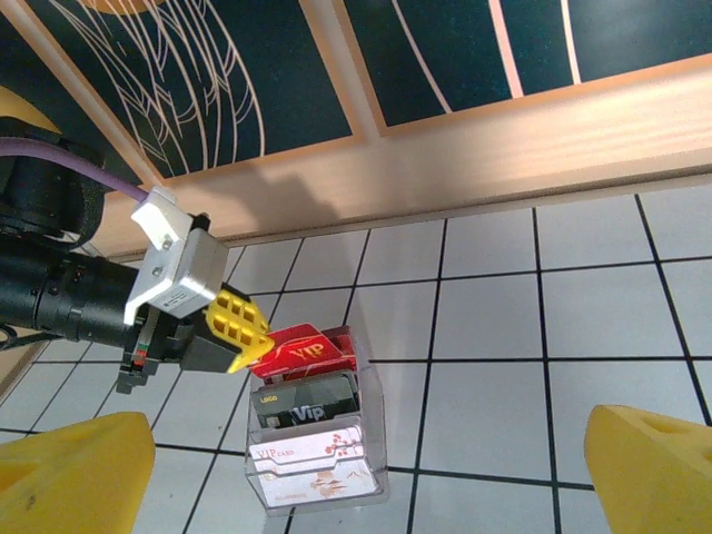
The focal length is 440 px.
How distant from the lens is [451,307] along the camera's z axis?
1.448ft

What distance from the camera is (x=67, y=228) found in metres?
0.286

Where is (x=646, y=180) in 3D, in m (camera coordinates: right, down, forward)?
(0.311, -0.097, 0.464)

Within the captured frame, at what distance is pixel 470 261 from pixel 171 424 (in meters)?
0.365

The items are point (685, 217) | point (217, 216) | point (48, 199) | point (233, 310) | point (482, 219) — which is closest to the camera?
point (48, 199)

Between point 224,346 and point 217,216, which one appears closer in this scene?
point 224,346

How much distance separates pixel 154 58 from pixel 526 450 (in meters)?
0.558

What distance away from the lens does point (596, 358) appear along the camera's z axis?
0.353 m

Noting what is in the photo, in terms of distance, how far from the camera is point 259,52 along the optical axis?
1.561 ft

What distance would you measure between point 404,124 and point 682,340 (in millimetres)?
339

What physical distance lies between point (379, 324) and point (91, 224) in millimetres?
276

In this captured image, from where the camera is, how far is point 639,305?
37.1 cm

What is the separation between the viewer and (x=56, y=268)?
10.97 inches

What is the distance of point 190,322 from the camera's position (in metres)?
0.296

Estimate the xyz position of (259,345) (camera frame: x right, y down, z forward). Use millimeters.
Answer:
(-72, 56, 331)

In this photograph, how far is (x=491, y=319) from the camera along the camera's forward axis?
0.414 metres

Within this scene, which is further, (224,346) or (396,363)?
(396,363)

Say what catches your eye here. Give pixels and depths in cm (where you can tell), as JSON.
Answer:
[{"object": "clear box", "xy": [317, 439]}, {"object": "wooden wall", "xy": [445, 156], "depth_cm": 51.8}, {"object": "red credit card", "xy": [300, 347], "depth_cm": 35.5}]
